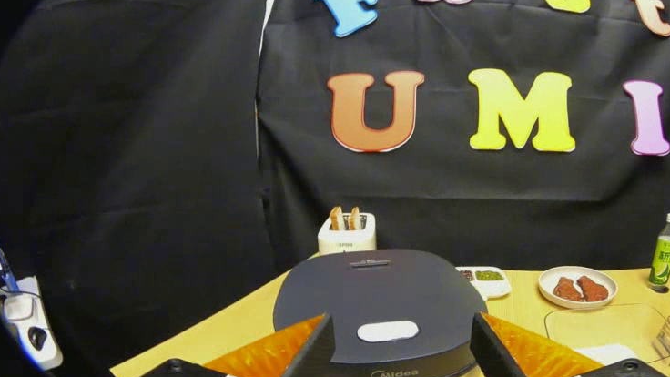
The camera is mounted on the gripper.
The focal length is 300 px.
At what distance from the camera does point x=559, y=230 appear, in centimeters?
72.7 centimeters, roughly.

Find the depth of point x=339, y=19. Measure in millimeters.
Looks like 925 millimeters.

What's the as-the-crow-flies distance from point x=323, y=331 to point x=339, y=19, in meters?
Looks like 1.122 meters.

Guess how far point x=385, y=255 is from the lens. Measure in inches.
14.4 inches, roughly.

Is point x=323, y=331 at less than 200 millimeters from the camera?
yep

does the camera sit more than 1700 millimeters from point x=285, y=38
nope

